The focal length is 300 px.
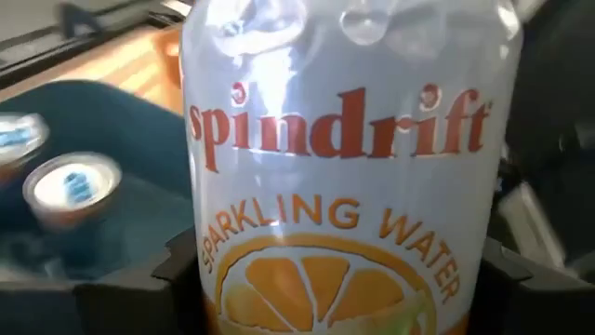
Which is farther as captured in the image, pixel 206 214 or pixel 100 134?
pixel 100 134

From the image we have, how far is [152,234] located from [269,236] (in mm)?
336

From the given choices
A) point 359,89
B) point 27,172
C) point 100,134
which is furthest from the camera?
point 100,134

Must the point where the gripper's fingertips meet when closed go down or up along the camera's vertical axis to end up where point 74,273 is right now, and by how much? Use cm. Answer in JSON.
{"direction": "down", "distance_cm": 7.4}

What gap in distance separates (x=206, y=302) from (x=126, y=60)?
0.620 m

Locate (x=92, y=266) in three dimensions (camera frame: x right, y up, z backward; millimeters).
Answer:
(-186, -87, -268)

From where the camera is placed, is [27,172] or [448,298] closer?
[448,298]

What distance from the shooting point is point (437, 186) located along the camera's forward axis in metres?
0.054

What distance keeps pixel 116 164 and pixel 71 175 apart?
166mm

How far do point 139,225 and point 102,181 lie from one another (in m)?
0.142

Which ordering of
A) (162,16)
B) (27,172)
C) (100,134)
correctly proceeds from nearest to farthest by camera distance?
(27,172), (100,134), (162,16)

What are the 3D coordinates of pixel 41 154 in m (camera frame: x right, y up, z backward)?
(-0.196, 0.012, -0.226)

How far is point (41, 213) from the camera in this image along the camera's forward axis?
19.9 cm

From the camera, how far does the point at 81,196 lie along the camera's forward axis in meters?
0.209

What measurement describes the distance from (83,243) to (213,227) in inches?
9.21

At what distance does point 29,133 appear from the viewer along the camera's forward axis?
0.228 m

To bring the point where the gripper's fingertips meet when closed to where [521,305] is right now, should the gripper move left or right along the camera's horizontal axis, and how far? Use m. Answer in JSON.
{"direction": "right", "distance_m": 0.034}

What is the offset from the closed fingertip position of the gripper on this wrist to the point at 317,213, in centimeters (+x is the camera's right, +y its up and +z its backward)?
(-0.7, 1.1, 5.6)

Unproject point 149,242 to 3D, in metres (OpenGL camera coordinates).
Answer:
(-0.169, -0.082, -0.337)

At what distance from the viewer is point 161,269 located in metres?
0.063

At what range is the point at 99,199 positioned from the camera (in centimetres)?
21.2

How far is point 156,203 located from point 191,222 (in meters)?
0.050

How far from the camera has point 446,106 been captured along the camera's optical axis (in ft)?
0.168

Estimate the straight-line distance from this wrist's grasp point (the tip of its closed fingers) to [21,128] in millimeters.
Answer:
258

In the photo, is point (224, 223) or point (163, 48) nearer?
point (224, 223)

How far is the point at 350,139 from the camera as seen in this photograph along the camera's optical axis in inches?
2.00

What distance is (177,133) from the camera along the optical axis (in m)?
0.330
